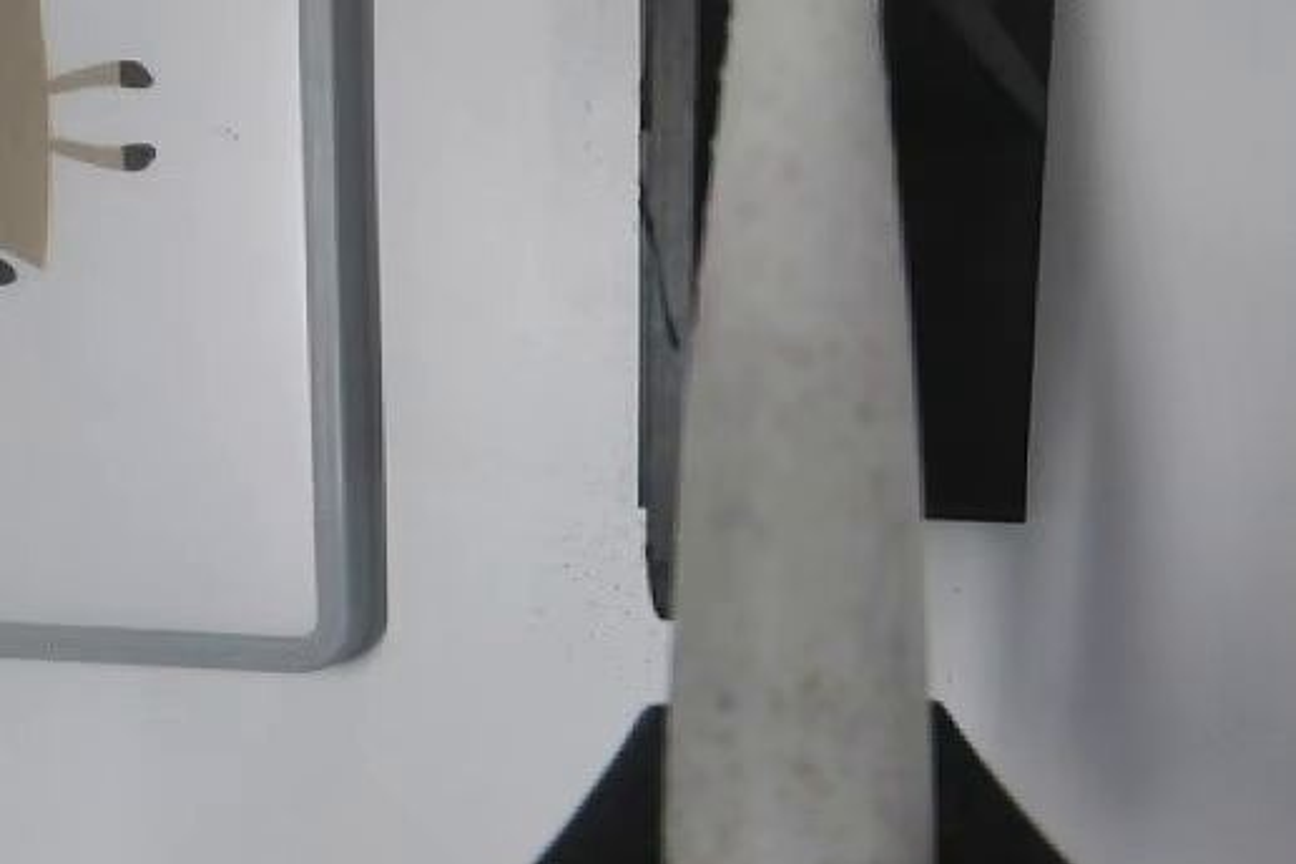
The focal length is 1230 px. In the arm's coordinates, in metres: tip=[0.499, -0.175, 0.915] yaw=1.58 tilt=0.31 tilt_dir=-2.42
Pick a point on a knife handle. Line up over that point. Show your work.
Knife handle: at (792, 631)
Going straight down, the gripper lands at: (796, 815)
Gap right in the image: about 0.005 m
Gap up in the image: about 0.027 m
Image right, in the arm's axes = (cos(yaw), sin(yaw)) = (cos(1.58), sin(1.58)) = (-0.009, 1.000)
Image up, in the arm's axes = (-sin(yaw), cos(yaw)) = (-1.000, -0.009)
Move = gap right * image right + gap up * image up = 0.005 * (-0.009, 1.000) + 0.027 * (-1.000, -0.009) = (-0.027, 0.005) m
Goal = tip + move = (0.499, -0.175) + (-0.027, 0.005) = (0.472, -0.170) m
Length of the move = sqrt((-0.027)^2 + 0.005^2) = 0.027 m
Lined up before the move (within 0.02 m)? 0.027 >= 0.02, so no
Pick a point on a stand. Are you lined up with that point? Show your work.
Stand: at (980, 280)
Going straight down, the gripper lands at: (796, 815)
Gap right in the image: about 0.012 m
Gap up in the image: about 0.055 m
Image right, in the arm's axes = (cos(yaw), sin(yaw)) = (cos(1.58), sin(1.58)) = (-0.009, 1.000)
Image up, in the arm's axes = (-sin(yaw), cos(yaw)) = (-1.000, -0.009)
Move = gap right * image right + gap up * image up = 0.012 * (-0.009, 1.000) + 0.055 * (-1.000, -0.009) = (-0.055, 0.012) m
Goal = tip + move = (0.499, -0.175) + (-0.055, 0.012) = (0.444, -0.163) m
Length of the move = sqrt((-0.055)^2 + 0.012^2) = 0.056 m
Lined up (within 0.02 m)? 0.056 >= 0.02, so no
